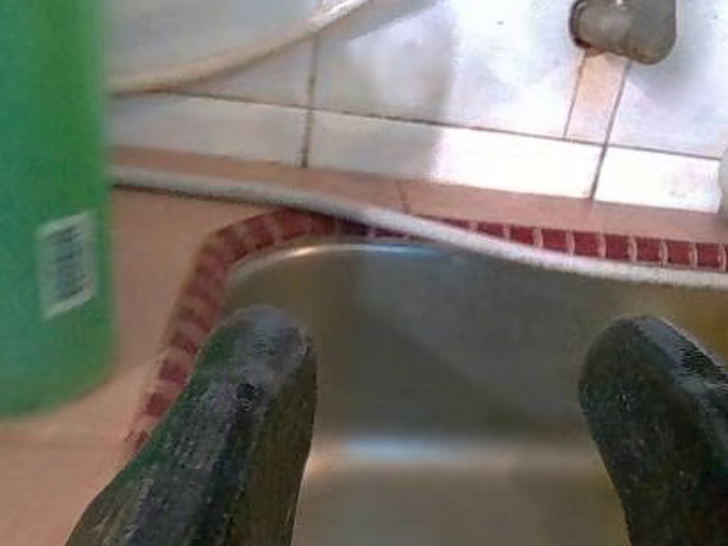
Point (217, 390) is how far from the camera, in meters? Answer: 0.077 m.
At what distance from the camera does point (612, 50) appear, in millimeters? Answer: Close to 384 mm.
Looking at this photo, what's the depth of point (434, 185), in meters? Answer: Depth: 0.440 m.
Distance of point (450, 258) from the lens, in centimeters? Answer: Point (450, 258) sits about 37.6 cm away.
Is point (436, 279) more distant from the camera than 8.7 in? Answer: yes
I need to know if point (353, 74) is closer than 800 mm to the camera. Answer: yes
